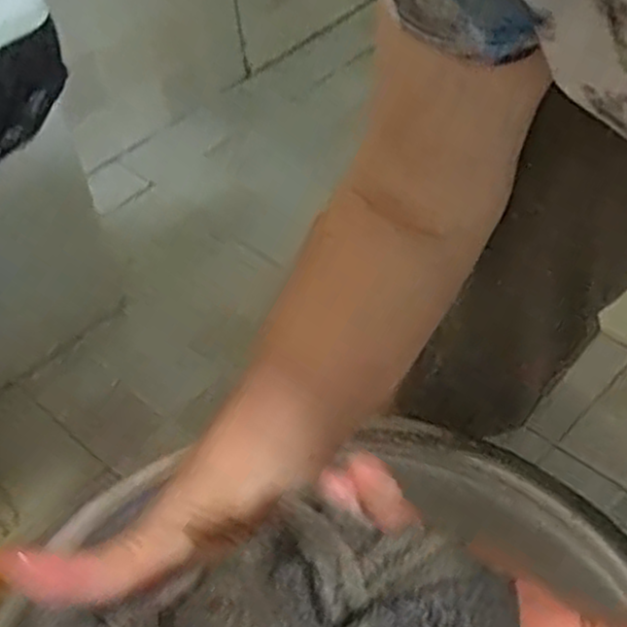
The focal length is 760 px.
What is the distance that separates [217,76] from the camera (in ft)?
3.733

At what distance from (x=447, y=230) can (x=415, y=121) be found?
5.8 centimetres

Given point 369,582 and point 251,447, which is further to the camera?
point 251,447

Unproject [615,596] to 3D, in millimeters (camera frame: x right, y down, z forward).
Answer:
(192, 179, 459)

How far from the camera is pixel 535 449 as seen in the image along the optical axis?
2.291 ft

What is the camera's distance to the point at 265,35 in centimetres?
110.8

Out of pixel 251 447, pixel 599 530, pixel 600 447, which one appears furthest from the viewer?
pixel 600 447

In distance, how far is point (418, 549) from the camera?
0.813ft

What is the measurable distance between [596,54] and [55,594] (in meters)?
0.273

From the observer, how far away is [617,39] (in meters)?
0.269

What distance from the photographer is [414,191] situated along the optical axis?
1.361 feet

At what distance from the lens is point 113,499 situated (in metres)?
0.529

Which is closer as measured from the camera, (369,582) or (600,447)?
(369,582)

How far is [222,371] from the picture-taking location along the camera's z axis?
3.385 ft

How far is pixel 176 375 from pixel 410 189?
24.70 inches

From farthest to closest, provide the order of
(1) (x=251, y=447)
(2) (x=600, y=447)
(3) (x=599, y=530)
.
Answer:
1. (2) (x=600, y=447)
2. (3) (x=599, y=530)
3. (1) (x=251, y=447)

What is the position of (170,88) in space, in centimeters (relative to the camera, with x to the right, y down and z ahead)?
(-19.1, -29.5, 108.6)

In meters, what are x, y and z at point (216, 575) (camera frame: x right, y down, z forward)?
(-0.032, 0.087, 0.244)

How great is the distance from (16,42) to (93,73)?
358 mm

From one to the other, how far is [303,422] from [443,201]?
5.51 inches

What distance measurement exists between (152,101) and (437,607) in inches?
37.36

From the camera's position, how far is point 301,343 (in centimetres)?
38.4
